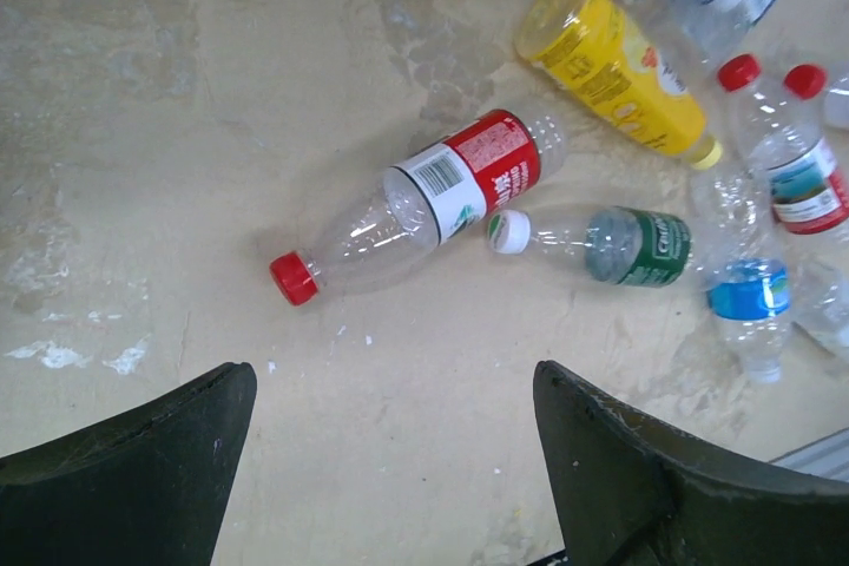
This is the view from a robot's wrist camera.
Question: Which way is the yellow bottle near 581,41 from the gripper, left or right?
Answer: Right

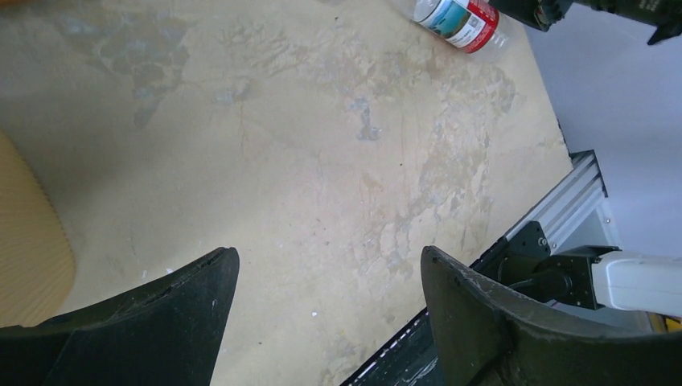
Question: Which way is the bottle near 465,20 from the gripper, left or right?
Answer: Right

